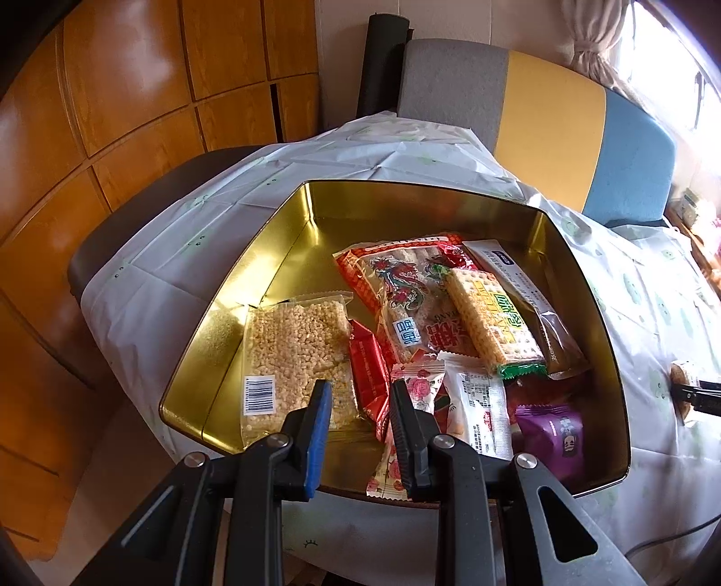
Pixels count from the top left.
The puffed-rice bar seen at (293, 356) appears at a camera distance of 174 millimetres.
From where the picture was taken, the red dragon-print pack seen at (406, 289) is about 209 millimetres away.
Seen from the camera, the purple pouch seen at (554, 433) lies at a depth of 118 millimetres.
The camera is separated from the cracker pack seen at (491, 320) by 166 millimetres.
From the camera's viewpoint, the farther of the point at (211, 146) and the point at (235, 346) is the point at (211, 146).
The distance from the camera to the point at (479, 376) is 157 millimetres.
